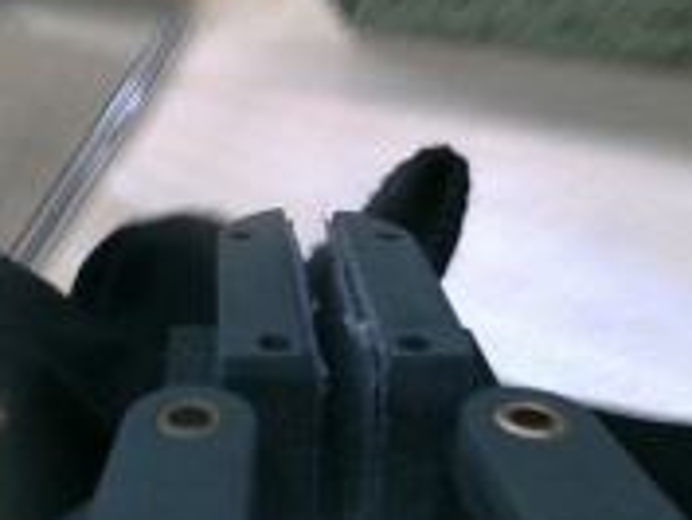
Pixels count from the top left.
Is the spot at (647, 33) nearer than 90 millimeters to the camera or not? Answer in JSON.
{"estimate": false}
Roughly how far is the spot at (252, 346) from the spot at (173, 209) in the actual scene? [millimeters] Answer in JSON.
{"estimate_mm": 223}
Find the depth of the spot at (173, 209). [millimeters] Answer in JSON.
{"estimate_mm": 295}
